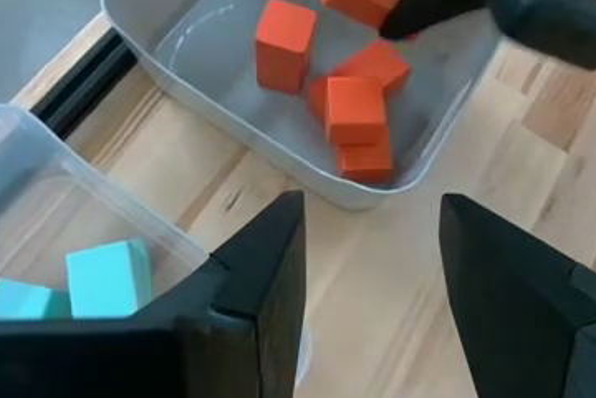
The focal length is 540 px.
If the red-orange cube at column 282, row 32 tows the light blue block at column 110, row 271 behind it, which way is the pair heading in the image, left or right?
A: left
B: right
B
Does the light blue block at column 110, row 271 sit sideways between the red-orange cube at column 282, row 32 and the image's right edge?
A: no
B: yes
A
